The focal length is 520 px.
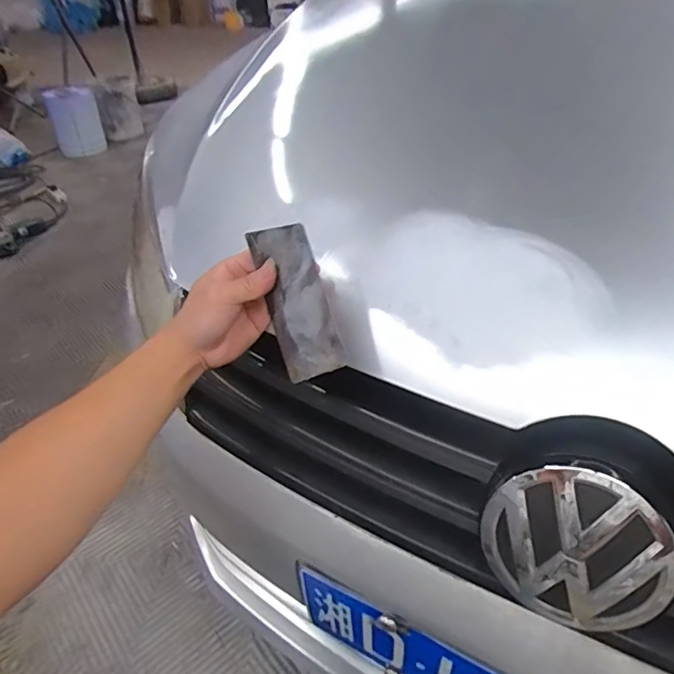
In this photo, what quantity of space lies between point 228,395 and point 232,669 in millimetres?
626

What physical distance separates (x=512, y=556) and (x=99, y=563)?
3.079ft

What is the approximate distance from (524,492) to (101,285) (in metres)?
1.691

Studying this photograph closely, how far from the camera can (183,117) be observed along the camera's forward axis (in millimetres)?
774

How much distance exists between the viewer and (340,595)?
0.507 meters

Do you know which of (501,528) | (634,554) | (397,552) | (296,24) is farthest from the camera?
(296,24)

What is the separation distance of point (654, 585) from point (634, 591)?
0.046ft

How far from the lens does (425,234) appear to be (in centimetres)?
44.5

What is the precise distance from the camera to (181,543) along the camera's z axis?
1.082 metres

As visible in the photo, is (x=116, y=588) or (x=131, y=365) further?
(x=116, y=588)

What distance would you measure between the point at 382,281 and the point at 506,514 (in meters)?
0.209

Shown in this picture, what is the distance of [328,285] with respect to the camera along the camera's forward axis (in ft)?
1.520

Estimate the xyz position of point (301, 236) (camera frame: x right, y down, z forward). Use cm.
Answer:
(-2.7, -7.7, 39.8)

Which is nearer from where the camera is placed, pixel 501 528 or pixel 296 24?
pixel 501 528

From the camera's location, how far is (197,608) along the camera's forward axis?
38.17 inches

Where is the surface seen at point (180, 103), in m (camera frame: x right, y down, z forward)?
(-0.241, -0.359, 0.800)

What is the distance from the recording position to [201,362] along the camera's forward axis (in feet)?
1.452

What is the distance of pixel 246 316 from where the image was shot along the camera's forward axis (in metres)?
0.451

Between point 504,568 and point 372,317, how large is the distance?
8.87 inches

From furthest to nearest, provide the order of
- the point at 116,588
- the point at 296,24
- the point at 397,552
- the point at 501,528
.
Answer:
the point at 116,588 > the point at 296,24 > the point at 397,552 > the point at 501,528

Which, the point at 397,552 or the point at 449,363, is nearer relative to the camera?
the point at 449,363

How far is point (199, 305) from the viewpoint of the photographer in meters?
0.420

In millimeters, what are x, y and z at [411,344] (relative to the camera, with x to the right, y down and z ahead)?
(60, 6, 419)
